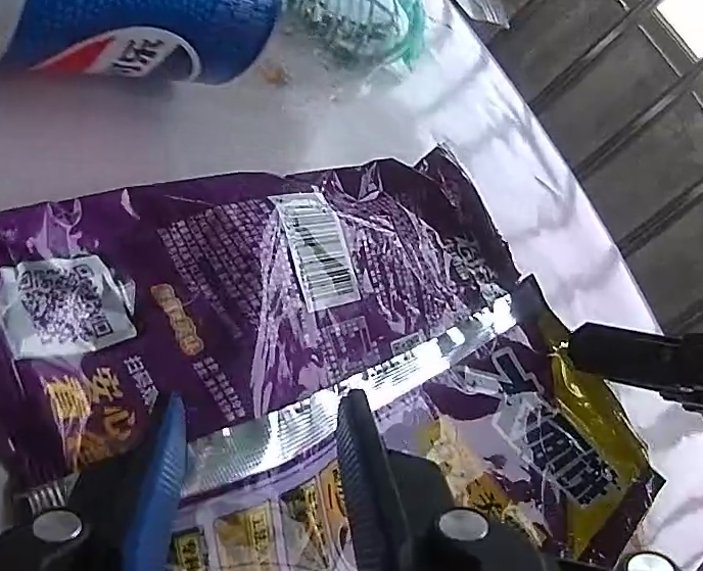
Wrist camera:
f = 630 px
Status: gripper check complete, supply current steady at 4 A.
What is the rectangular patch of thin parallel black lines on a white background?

It is a barcode.

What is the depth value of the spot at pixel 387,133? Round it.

The spot at pixel 387,133 sits about 0.28 m away.

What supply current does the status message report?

The status message reports a supply current of 4 A.

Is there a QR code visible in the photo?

Yes, a QR code is visible on the left side of the photo.

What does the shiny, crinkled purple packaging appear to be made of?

It appears to be made of thin plastic film.

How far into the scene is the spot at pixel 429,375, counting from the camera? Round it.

0.18 m or so.

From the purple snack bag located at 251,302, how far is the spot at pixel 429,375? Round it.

About 0.06 m apart.

